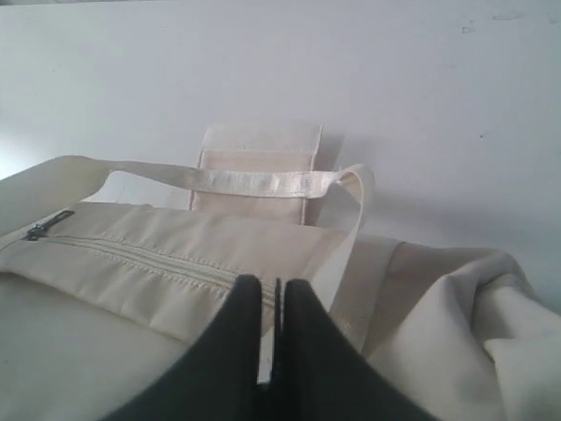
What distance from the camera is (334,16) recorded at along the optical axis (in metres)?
0.403

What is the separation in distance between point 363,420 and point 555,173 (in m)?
0.266

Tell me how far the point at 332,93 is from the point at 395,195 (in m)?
0.108

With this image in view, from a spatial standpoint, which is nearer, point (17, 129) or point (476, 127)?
point (476, 127)

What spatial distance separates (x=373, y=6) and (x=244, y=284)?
13.72 inches

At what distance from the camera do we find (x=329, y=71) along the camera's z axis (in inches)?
14.97

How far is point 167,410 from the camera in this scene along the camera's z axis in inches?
2.52

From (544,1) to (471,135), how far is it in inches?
4.48

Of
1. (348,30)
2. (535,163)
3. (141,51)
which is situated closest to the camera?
(535,163)

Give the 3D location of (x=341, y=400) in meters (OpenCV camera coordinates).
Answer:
(0.009, 0.027, 0.069)

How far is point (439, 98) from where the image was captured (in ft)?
1.078

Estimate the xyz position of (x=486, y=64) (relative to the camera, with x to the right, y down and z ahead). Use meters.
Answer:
(0.143, -0.101, 0.324)

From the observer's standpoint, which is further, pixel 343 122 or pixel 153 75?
pixel 153 75

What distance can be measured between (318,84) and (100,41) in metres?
0.315

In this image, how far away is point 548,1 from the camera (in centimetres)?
32.3

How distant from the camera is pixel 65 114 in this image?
516mm

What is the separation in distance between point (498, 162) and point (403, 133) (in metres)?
0.066

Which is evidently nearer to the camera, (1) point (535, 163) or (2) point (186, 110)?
(1) point (535, 163)

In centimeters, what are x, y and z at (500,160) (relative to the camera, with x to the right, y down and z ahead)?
(13.7, -3.1, 29.4)

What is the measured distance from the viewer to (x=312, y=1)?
42.3 cm

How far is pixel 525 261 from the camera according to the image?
266 millimetres

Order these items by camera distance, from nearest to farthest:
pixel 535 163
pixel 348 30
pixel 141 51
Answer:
pixel 535 163
pixel 348 30
pixel 141 51

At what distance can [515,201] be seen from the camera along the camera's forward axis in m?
0.280
